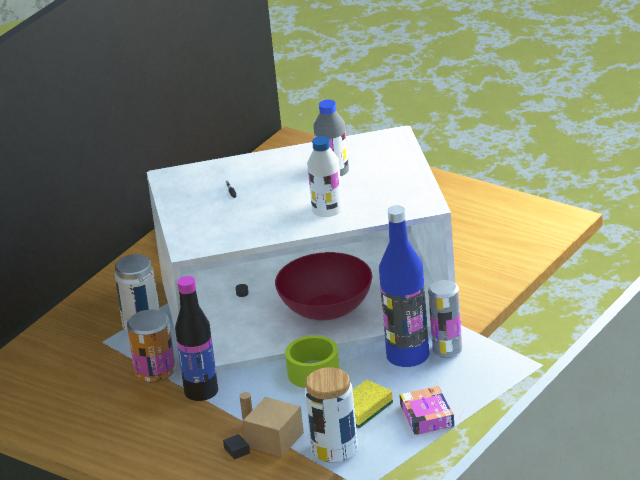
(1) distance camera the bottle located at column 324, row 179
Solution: 13.8 ft.
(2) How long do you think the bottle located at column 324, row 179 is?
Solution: 0.5 ft.
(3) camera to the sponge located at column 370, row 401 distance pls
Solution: 13.6 ft.
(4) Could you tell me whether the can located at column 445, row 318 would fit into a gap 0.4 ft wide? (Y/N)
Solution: Y.
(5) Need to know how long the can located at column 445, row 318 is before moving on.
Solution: 0.5 ft.
